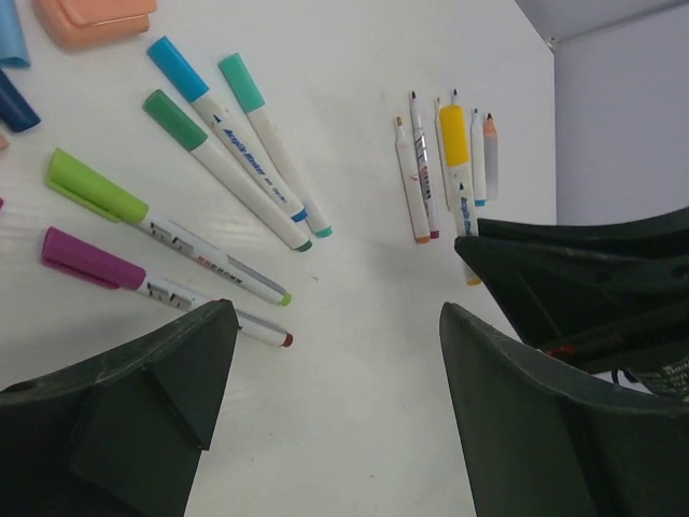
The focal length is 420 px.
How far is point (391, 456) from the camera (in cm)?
35.2
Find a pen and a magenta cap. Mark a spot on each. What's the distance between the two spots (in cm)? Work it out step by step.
Pen: pixel (70, 177), depth ≈ 17.0 cm
Magenta cap: pixel (70, 255), depth ≈ 16.9 cm
Offset in the image plane ≈ 3.2 cm
Depth offset = 17.0 - 16.9 = 0.1 cm
Straight-line distance = √(offset in the image plane² + depth offset²) = √(3.2² + 0.1²) = 3.2 cm
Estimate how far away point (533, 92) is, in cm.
65.2
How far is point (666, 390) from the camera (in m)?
0.222
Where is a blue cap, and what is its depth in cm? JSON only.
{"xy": [164, 53], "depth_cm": 20.2}
